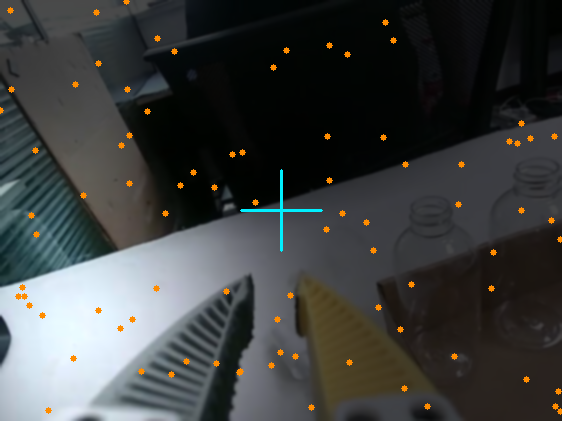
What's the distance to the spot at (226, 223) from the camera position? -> 463 mm
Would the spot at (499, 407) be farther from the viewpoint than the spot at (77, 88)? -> No
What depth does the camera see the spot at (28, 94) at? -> 950 mm
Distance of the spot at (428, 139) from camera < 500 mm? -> No
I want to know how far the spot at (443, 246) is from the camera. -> 188 mm
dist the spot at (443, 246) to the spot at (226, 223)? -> 310 mm
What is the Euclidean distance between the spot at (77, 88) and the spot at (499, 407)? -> 1290 mm
